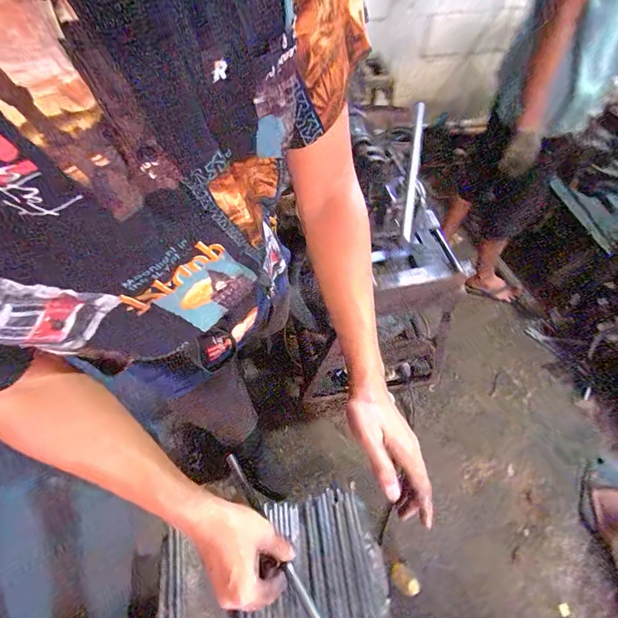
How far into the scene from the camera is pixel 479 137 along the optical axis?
182.6 centimetres

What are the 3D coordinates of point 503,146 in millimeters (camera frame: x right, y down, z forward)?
(644, -538, 1079)

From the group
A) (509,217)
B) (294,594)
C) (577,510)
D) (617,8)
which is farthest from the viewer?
(509,217)

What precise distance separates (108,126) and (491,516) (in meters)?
1.429

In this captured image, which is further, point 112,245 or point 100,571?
point 100,571

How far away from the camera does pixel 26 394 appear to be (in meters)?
0.309

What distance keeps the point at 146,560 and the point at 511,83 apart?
1.720 meters

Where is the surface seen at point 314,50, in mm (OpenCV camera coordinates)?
(4, -202, 254)

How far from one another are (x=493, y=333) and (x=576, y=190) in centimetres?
62.8

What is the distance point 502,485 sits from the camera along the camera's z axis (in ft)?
3.734

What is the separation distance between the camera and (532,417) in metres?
1.270

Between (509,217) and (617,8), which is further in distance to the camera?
(509,217)

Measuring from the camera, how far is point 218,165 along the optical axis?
25.6 cm

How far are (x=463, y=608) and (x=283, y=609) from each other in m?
0.688

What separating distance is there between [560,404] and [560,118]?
99.5 cm

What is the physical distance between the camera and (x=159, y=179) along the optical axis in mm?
235

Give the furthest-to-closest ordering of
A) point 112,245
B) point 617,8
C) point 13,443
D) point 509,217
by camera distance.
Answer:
point 509,217 > point 617,8 > point 13,443 > point 112,245

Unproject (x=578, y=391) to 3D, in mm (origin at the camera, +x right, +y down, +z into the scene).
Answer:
(1030, 315, 1247)

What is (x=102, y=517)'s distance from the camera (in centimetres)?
78.5

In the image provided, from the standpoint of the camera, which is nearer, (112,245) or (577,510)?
(112,245)

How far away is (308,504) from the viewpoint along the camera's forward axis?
2.611ft

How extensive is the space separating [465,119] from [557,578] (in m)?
2.122

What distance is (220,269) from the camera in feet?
1.187
